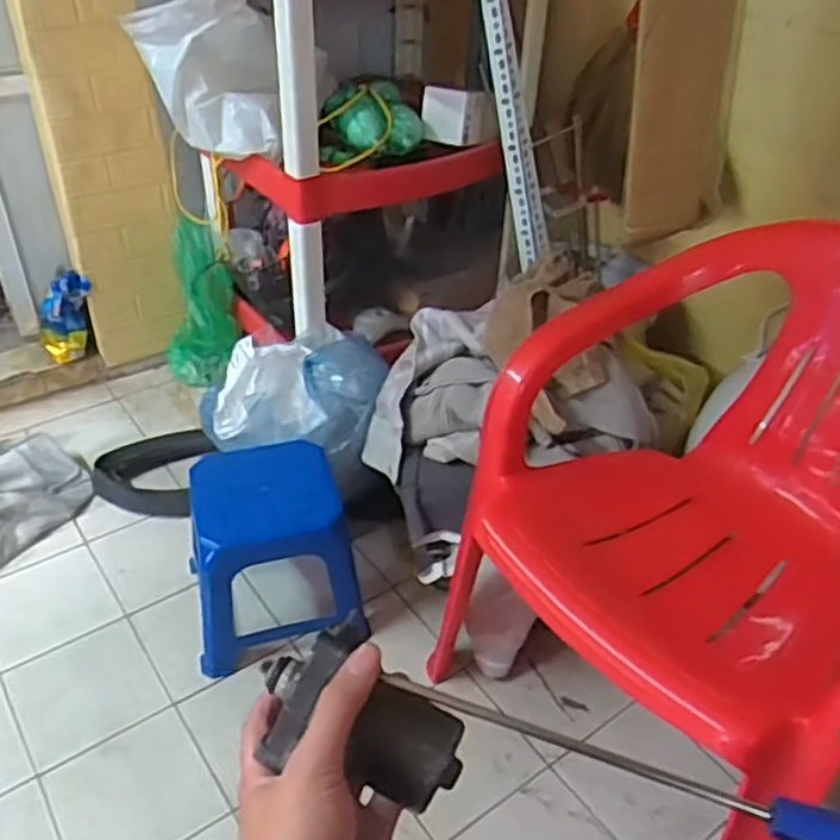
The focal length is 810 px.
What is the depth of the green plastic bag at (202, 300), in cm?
171.5
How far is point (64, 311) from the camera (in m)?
1.706
